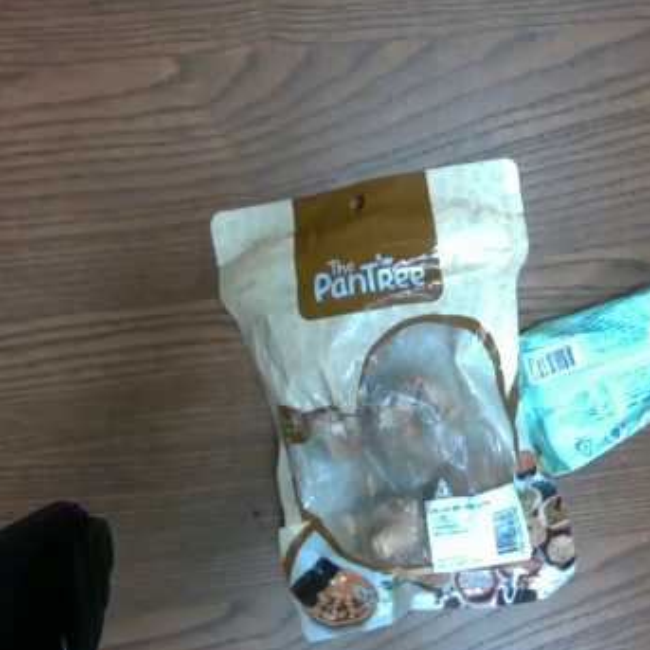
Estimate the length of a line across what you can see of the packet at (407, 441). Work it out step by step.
Physical size ≈ 21.4 cm
Endpoints: (359, 184), (439, 607)
Apparent size = √((439 - 359)² + (607 - 184)²) = 430 px
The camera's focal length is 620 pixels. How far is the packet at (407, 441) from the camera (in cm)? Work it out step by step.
Distance from the camera = focal length × physical size / apparent size = 620 × 21.4 / 430 = 30.9 cm
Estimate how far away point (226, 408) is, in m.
0.322
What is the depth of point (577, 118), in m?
0.331
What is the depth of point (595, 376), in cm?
32.0
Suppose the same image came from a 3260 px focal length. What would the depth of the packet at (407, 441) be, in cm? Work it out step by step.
Distance from the camera = focal length × physical size / apparent size = 3260 × 21.4 / 430 = 162.2 cm
